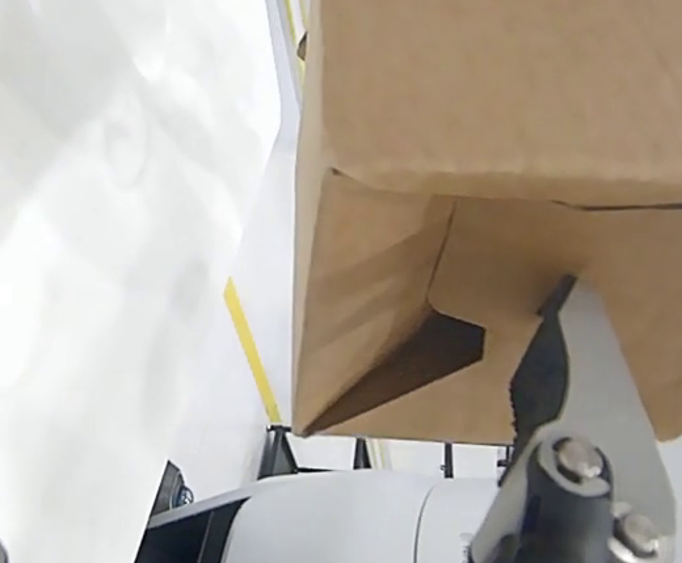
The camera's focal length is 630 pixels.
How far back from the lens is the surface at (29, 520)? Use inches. 10.7 inches
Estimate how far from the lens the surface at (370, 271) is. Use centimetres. 10.4 centimetres
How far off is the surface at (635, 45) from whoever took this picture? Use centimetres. 10.5 centimetres
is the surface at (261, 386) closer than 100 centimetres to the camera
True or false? false
